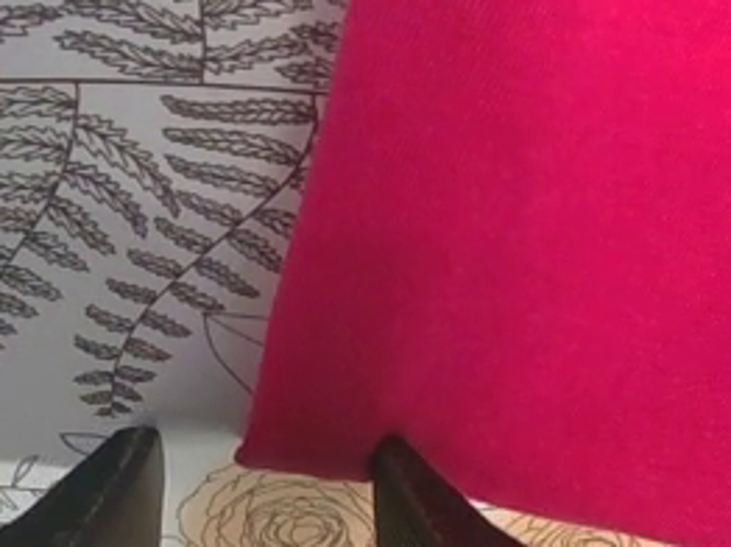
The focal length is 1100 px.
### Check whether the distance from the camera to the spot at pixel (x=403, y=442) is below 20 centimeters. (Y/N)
Y.

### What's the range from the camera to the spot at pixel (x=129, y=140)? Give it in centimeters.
11.8 centimeters.

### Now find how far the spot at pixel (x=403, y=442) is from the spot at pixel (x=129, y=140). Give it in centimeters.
5.1 centimeters.

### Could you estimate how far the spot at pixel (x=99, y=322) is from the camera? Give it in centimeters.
13.3 centimeters.

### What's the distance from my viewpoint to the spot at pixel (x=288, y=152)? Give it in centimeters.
12.1 centimeters.

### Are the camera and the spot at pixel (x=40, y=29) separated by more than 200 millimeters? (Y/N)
N.

